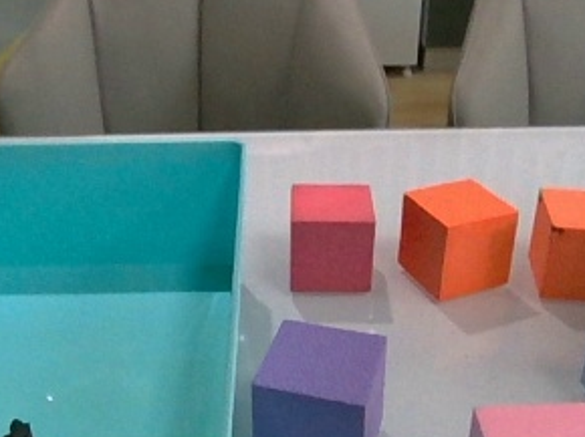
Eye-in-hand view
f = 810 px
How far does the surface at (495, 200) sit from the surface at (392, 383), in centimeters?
It comes to 16.1 cm.
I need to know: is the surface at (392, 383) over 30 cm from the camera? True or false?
true
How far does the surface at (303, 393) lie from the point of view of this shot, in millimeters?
Close to 388 mm.
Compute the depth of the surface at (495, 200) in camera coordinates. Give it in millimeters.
It's roughly 573 mm from the lens.
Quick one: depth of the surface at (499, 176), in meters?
About 0.767 m from the camera.
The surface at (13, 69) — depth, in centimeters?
Approximately 92.0 cm.
